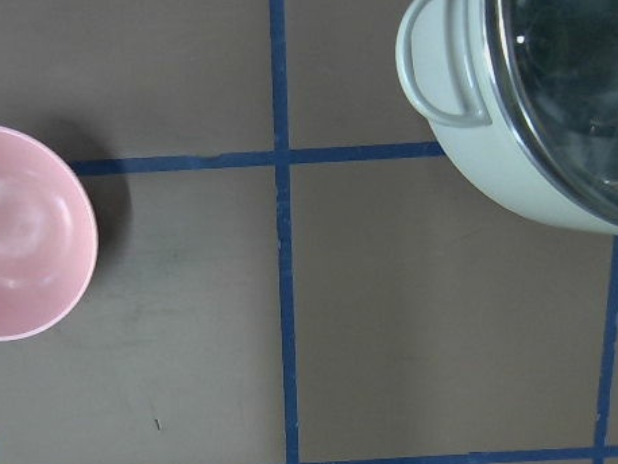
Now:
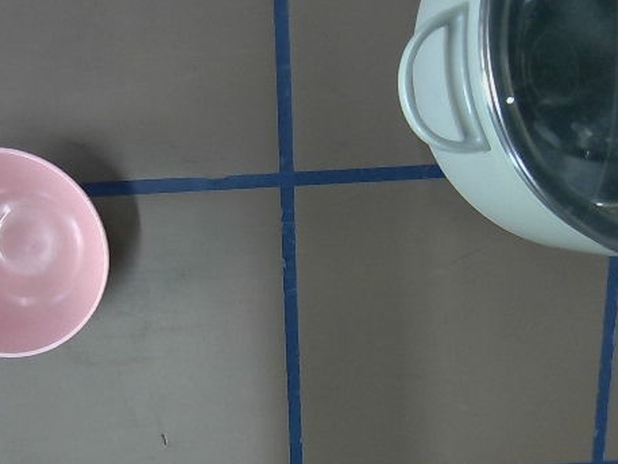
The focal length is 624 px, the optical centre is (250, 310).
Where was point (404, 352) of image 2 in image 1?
[402, 335]
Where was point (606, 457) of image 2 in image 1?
[607, 442]
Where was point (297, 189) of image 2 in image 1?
[292, 167]
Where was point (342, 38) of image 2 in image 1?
[338, 10]
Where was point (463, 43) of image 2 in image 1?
[464, 12]
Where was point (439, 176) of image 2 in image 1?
[438, 153]
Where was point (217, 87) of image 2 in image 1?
[210, 61]
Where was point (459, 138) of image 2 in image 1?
[459, 111]
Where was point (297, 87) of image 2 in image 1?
[292, 61]
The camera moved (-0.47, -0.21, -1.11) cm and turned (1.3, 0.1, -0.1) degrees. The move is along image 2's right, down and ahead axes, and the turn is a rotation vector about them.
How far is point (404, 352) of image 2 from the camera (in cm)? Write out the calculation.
Match in image 1: (402, 335)
Lens distortion: small
With the camera's turn undone = (402, 335) rotated by (-1.3, -0.1, 0.1) degrees = (401, 349)
Parallax in x = 401 − 404 = -3 px, too small to triangulate
Depth by eye ≈ 47.3 cm
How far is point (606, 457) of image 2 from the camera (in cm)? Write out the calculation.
Match in image 1: (607, 442)
Lens distortion: small
With the camera's turn undone = (607, 442) rotated by (-1.3, -0.1, 0.1) degrees = (607, 457)
Parallax in x = 607 − 606 = 1 px, too small to triangulate
Depth by eye ≈ 49.4 cm
